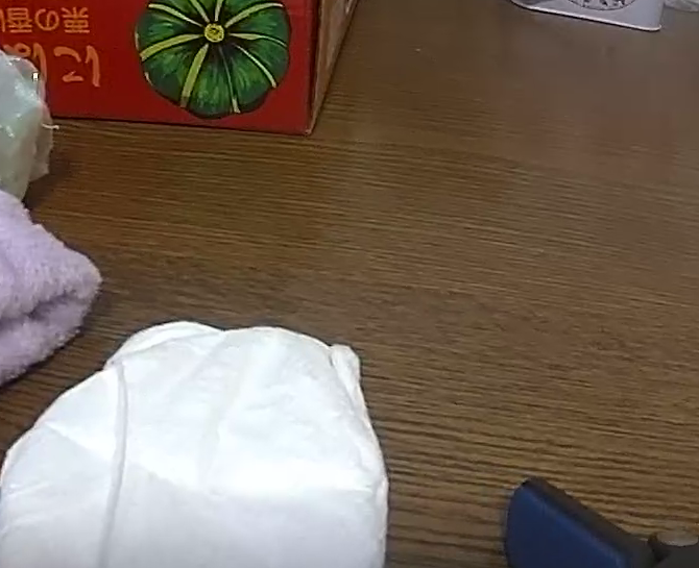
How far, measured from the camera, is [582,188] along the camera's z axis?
10.99 inches

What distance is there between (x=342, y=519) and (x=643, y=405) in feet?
0.365

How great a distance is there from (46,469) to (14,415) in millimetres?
69

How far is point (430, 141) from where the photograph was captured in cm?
30.1

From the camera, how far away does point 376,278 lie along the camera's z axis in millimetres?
224

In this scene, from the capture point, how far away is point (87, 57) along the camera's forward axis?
28.0 centimetres

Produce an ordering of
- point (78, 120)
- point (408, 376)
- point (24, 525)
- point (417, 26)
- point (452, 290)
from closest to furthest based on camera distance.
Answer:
1. point (24, 525)
2. point (408, 376)
3. point (452, 290)
4. point (78, 120)
5. point (417, 26)

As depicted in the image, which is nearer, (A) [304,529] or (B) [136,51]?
(A) [304,529]

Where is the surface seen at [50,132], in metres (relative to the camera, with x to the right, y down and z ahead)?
(-0.096, -0.050, 0.235)

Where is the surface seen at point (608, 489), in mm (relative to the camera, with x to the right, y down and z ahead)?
(60, 46, 167)

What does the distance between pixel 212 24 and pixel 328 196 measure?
0.077m

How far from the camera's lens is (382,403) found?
0.184m

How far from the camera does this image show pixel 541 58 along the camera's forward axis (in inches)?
15.52

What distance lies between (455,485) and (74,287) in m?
0.100

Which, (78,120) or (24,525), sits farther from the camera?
(78,120)

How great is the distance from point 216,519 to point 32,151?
0.163m

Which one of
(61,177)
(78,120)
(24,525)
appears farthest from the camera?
(78,120)

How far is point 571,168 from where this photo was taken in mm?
292

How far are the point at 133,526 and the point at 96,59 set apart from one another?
0.224m

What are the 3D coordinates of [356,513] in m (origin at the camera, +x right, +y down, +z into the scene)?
(0.001, 0.034, 0.111)

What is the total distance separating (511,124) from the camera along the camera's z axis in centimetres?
31.9

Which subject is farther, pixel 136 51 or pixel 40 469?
pixel 136 51

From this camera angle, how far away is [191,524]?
0.106 metres
